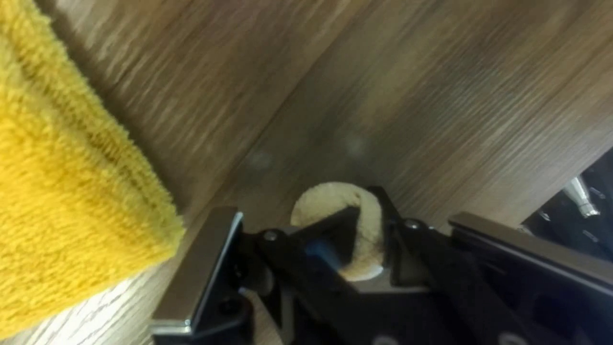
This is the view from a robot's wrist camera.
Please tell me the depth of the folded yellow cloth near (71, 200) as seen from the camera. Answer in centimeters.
around 13.1 centimeters
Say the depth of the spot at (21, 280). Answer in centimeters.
around 14.5 centimeters
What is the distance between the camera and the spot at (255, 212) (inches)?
around 6.4 inches
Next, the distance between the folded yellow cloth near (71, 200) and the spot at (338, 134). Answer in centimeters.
around 10.7 centimeters
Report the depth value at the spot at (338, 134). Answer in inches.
around 5.9 inches
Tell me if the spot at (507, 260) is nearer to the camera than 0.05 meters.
no
